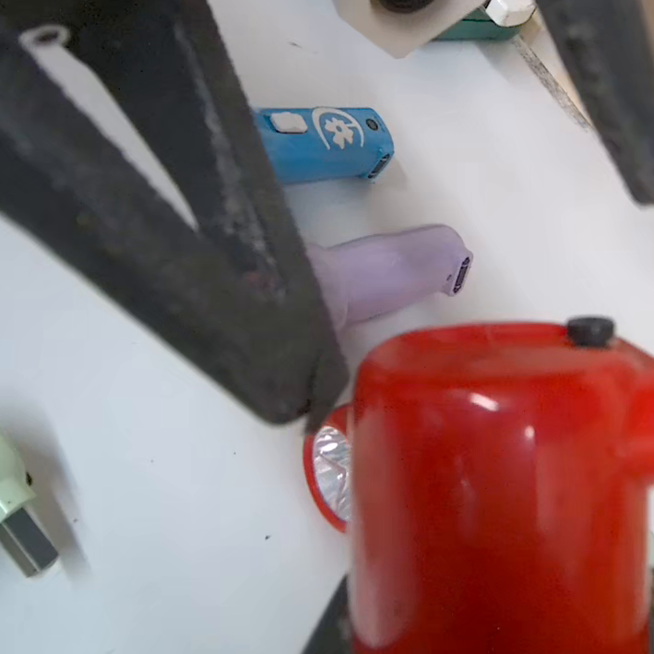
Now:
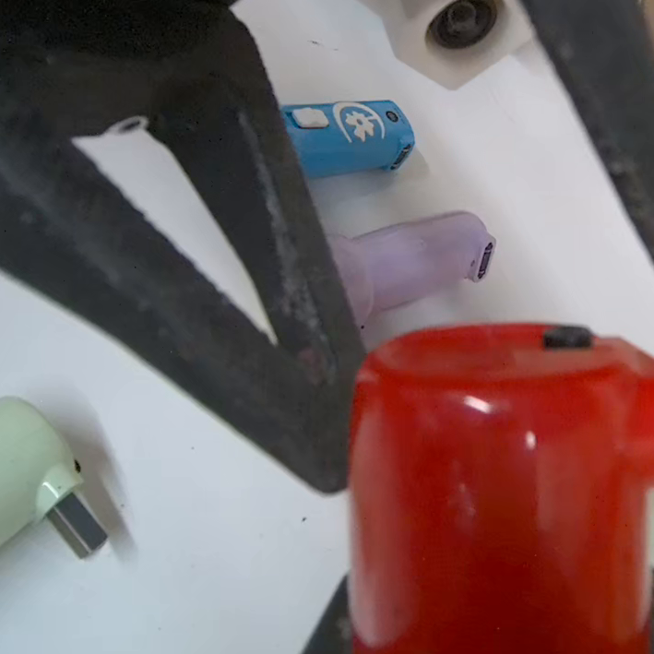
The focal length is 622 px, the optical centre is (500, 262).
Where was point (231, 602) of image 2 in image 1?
[189, 624]
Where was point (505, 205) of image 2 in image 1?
[481, 222]
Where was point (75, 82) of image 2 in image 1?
moved
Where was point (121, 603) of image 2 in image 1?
[71, 625]
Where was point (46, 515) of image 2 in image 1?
out of view
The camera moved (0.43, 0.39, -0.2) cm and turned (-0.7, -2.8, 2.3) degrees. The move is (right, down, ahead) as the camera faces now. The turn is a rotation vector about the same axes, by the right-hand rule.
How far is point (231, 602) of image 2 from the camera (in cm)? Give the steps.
In image 1: (189, 624)
Lens distortion: small, but non-square pixels can throw off triangulation
Estimated depth ≈ 21.3 cm
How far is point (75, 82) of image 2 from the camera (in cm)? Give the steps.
In image 1: it moved, so can't triangulate
Estimated depth ≈ 7.9 cm
